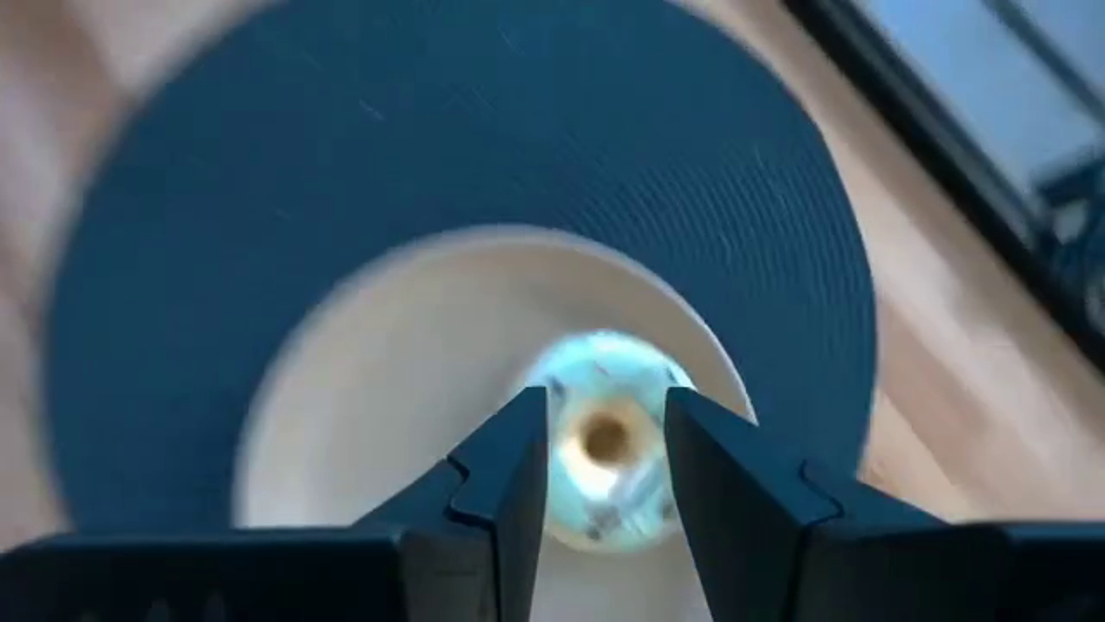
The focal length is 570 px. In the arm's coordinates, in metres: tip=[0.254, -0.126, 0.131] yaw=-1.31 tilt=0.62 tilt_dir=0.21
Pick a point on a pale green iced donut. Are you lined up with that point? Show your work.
Pale green iced donut: pixel (605, 384)
Spot straight below the gripper: (583, 436)
Offset right in the image ≈ 0.008 m
Offset up in the image ≈ 0.019 m
Image right, in the arm's axes = (cos(yaw), sin(yaw)) = (cos(-1.31), sin(-1.31)) = (0.258, -0.966)
Image up, in the arm's axes = (-sin(yaw), cos(yaw)) = (0.966, 0.258)
Move = offset right × image right + offset up × image up = 0.008 × (0.258, -0.966) + 0.019 × (0.966, 0.258) = (0.020, -0.003) m
Target = tip + move = (0.254, -0.126) + (0.020, -0.003) = (0.274, -0.129) m
Distance to move = √(0.020² + (-0.003)²) = 0.02022 m
Lined up (within 0.02 m)? 0.02022 ≥ 0.02, so no
